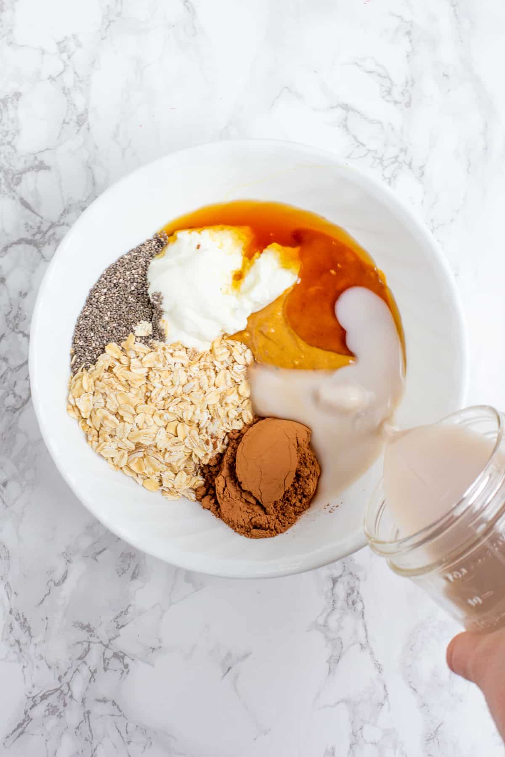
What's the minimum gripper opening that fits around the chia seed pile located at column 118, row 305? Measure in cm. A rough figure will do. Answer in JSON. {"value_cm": 4}
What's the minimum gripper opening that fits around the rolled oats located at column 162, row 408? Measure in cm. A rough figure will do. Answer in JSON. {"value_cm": 9}
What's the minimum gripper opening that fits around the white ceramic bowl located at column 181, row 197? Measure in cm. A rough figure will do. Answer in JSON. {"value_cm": 21}
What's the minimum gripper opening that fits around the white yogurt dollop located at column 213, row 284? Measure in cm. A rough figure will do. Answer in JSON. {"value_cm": 6}
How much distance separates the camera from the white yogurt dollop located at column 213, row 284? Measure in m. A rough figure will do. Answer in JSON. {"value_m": 0.43}
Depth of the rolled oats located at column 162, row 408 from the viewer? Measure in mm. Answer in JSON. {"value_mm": 425}
